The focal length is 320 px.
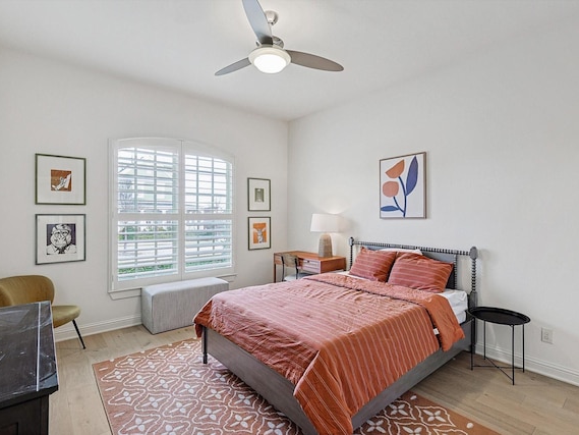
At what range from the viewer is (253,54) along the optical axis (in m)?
2.38

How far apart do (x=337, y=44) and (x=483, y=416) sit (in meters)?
3.18

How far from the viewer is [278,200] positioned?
17.5 feet

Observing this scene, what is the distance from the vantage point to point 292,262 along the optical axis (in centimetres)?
455

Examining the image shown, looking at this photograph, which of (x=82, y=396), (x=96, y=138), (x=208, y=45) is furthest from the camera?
(x=96, y=138)

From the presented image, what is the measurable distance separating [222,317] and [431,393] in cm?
176

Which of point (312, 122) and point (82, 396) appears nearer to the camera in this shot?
point (82, 396)

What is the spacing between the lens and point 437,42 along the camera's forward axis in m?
2.86

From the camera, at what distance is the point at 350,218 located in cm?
438

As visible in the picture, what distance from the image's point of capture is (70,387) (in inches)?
102

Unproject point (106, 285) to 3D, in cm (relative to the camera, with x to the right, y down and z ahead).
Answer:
(-210, 78, 378)

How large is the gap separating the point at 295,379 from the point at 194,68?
3196 millimetres

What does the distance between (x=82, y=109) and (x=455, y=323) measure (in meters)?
4.33

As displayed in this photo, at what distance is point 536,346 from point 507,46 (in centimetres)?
270

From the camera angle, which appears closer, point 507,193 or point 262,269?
point 507,193

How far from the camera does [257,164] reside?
5.07 meters

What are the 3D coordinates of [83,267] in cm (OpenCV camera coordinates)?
(-227, 55, 365)

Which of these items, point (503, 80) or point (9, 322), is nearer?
point (9, 322)

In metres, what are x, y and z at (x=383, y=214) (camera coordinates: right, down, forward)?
(1.17, -0.04, 3.93)

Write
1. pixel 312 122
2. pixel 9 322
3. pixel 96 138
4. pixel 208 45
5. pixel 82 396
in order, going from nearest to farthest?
pixel 9 322 < pixel 82 396 < pixel 208 45 < pixel 96 138 < pixel 312 122

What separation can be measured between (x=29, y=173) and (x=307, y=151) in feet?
11.3

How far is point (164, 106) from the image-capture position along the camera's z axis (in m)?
4.13

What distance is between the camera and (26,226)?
10.9 ft
